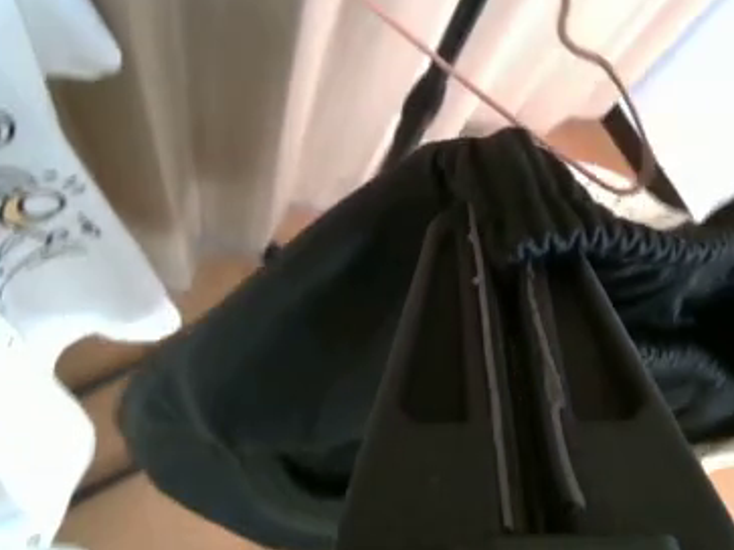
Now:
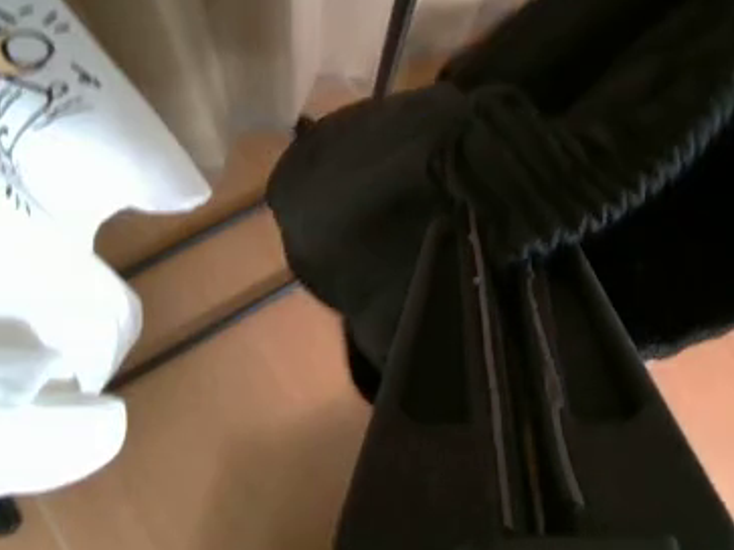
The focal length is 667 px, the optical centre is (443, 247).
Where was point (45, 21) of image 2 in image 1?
[65, 183]
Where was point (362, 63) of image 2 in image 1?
[335, 194]
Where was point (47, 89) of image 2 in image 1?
[48, 236]
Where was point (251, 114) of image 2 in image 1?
[222, 238]
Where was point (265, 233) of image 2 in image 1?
hidden
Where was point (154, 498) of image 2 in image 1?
out of view
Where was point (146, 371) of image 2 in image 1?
[85, 495]
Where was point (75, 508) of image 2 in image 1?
out of view
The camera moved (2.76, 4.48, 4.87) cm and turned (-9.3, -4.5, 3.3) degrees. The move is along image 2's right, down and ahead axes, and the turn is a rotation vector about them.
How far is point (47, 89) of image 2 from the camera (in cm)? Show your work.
Same point in image 1: (48, 236)
Lens distortion: small
With the camera's turn undone = (48, 236) rotated by (9.3, 4.5, -3.3) degrees = (108, 150)
Disparity in x = 108 − 47 = 61 px
Pixels from centre = 108 − 443 = -335 px
Depth = (focal length × move right − pixels from centre × move ahead) / disparity = (667 × 2.76 − (-335) × 4.87) / 61 = (1840.92 − (-1631.45)) / 61 = 3472.37 / 61 = 56.9 cm
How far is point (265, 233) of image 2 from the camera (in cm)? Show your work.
Same point in image 1: hidden, so can't triangulate
Depth ≈ 124.5 cm
